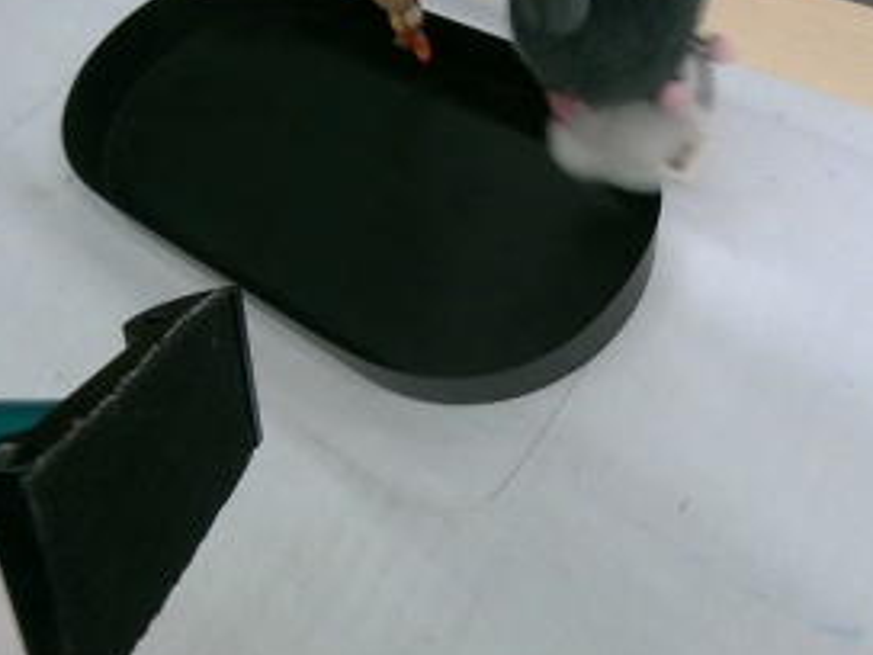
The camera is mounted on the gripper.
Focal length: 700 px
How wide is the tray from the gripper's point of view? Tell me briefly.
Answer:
Probably around 0.153 m.
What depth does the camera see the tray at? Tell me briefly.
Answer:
About 0.325 m.
